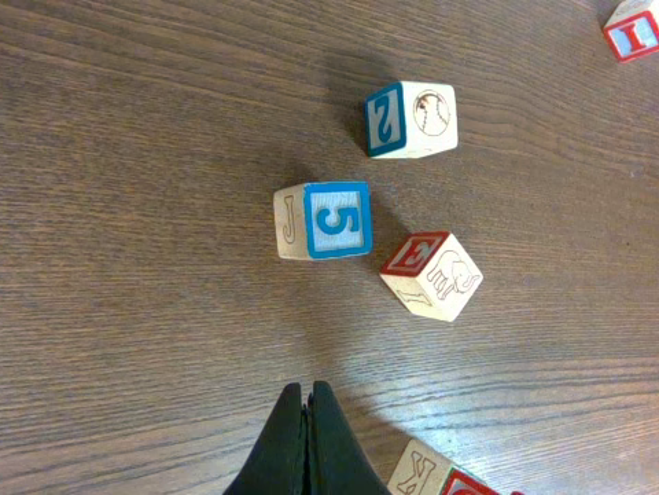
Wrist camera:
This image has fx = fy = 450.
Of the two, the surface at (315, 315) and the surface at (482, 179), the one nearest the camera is the surface at (315, 315).
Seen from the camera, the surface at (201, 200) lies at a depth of 0.185 m.
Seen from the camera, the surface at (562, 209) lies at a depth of 0.299 m.
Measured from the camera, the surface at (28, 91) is 0.154 m away.
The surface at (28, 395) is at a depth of 0.154 m.
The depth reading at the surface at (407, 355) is 0.237 m.
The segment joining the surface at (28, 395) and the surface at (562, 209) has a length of 0.309 m.
